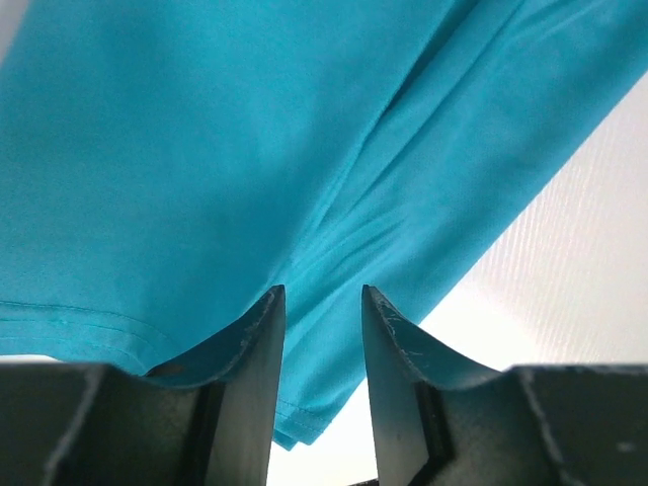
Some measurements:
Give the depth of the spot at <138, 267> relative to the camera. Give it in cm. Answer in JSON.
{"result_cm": 16.8}
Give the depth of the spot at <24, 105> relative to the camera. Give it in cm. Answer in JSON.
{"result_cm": 13.1}
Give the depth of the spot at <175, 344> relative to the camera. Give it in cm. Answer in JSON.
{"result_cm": 18.7}
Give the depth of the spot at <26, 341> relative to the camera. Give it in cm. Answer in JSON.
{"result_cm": 16.8}
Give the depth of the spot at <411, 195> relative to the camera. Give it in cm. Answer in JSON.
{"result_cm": 18.7}
